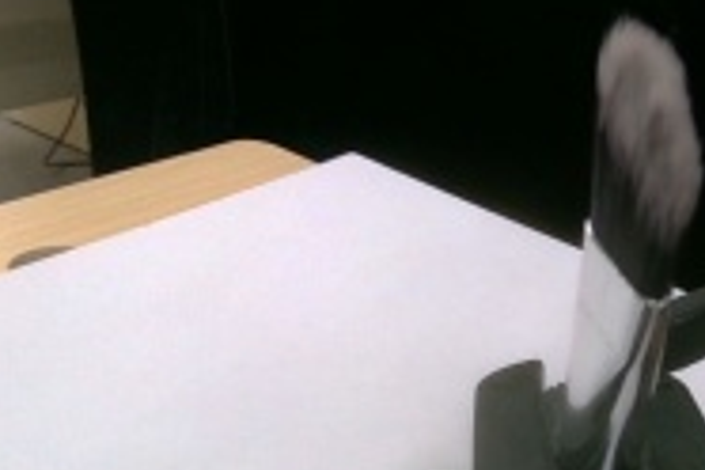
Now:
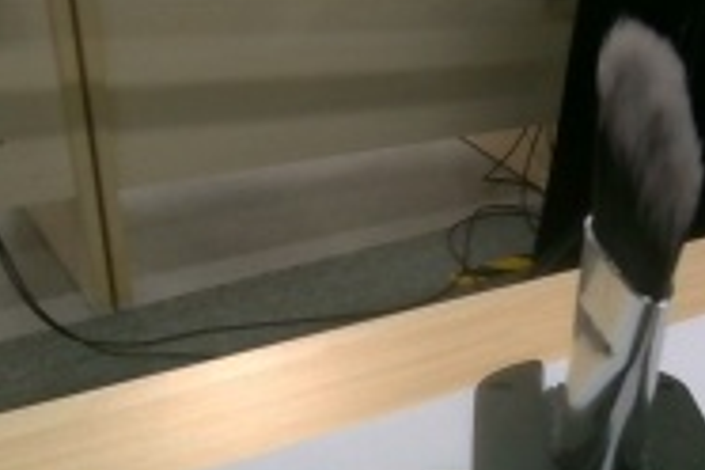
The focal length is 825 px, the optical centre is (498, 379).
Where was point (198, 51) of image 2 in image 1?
out of view
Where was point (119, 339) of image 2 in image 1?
out of view
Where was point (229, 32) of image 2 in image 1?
out of view
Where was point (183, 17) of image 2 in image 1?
out of view
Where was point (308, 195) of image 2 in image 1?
out of view
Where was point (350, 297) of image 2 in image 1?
out of view
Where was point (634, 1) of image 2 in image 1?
out of view
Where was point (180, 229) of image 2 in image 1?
out of view
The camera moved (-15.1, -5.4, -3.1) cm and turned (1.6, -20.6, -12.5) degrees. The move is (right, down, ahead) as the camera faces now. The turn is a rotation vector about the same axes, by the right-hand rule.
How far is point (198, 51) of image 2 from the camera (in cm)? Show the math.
Match in image 1: out of view, so can't triangulate
Estimated depth ≈ 134.9 cm
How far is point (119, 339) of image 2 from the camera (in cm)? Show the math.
Match in image 1: out of view, so can't triangulate
Estimated depth ≈ 147.7 cm
